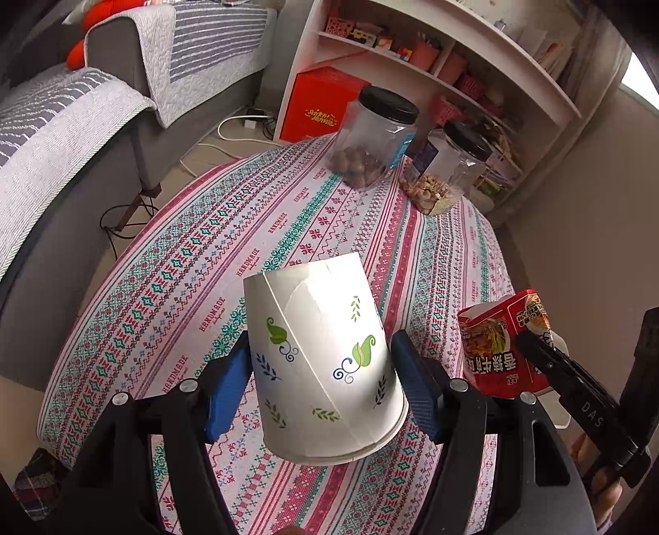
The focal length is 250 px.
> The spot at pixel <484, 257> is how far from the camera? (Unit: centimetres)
The spot at pixel <484, 257> sits about 41.0cm away.
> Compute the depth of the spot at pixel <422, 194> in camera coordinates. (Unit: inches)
16.3in.
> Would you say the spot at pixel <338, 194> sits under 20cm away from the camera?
No
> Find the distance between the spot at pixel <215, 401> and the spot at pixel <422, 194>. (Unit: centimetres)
Around 44.4cm.
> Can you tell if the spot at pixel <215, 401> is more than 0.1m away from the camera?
No
